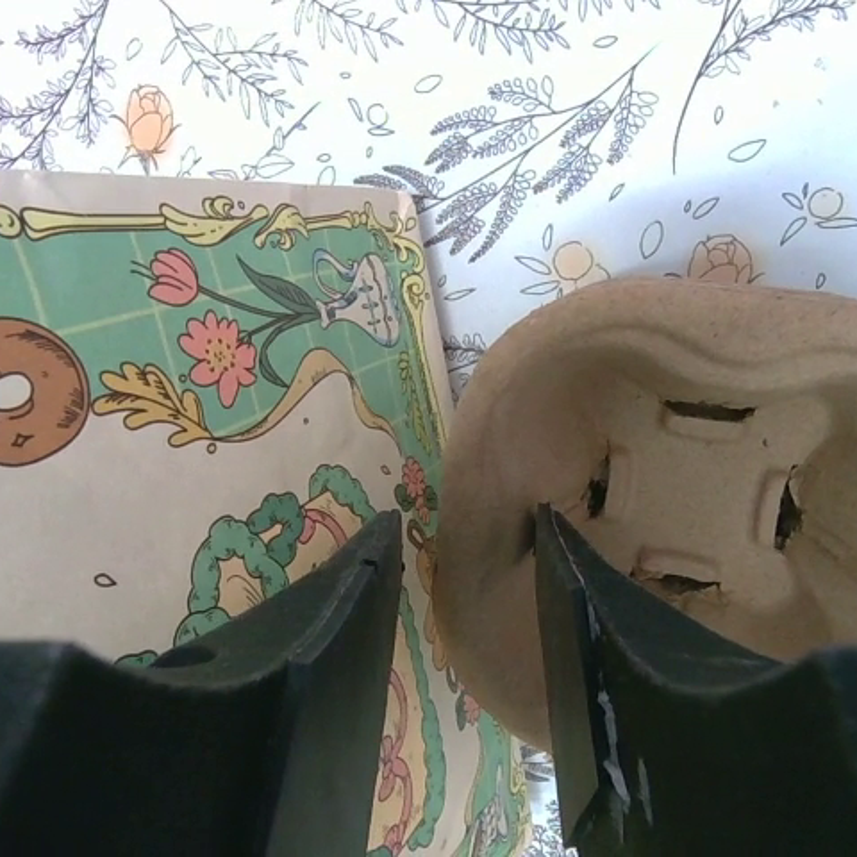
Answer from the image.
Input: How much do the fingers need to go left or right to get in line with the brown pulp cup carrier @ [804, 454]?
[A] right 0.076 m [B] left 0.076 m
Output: [A]
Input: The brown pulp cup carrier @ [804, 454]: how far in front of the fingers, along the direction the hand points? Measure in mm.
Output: 17 mm
